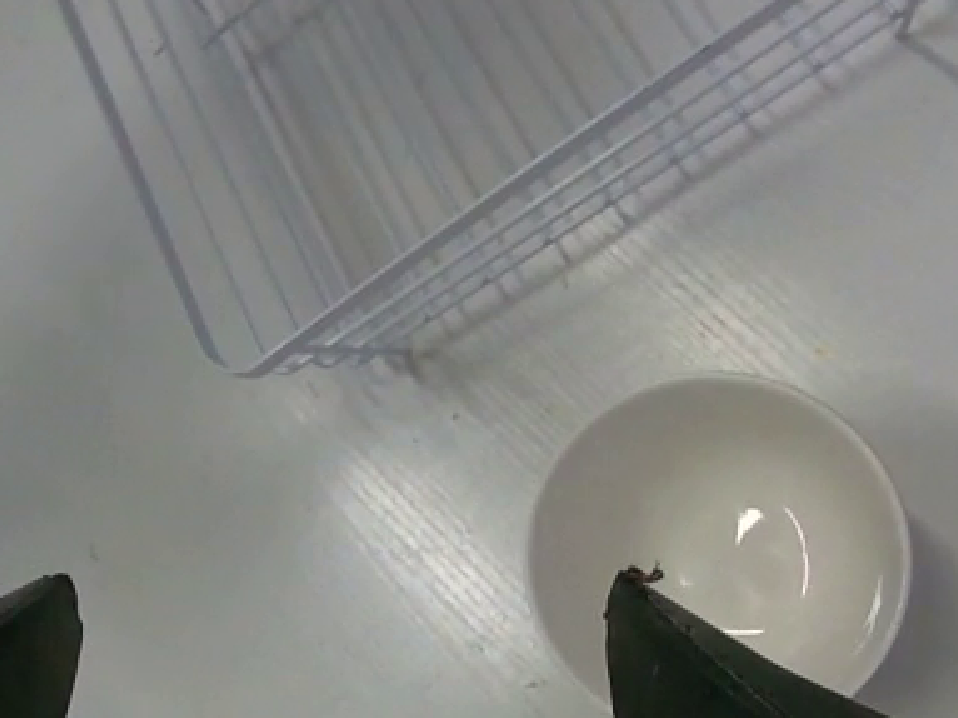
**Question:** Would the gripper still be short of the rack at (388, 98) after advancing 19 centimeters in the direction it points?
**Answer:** yep

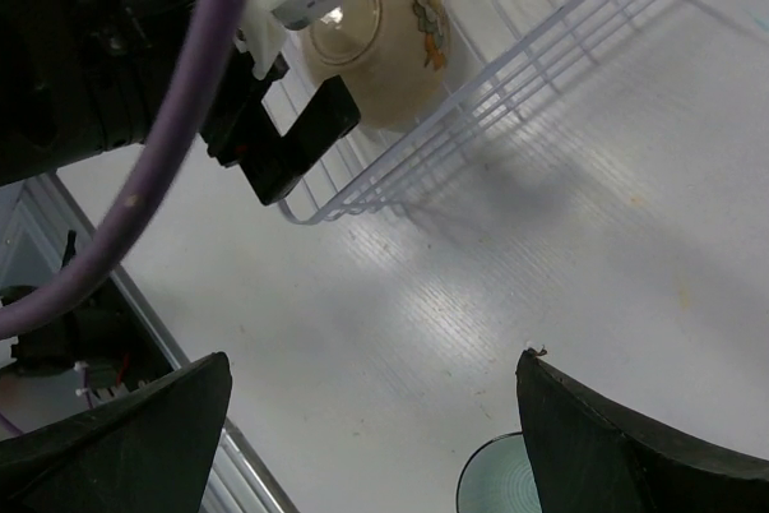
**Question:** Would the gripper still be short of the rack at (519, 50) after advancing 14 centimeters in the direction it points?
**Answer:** yep

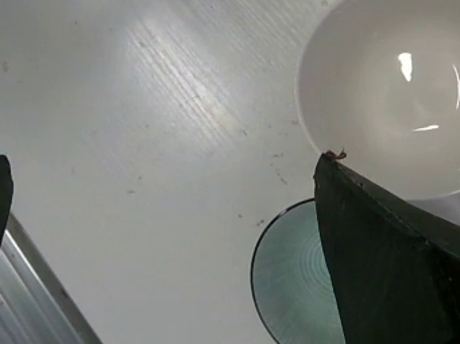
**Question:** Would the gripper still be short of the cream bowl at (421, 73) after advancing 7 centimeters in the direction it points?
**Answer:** yep

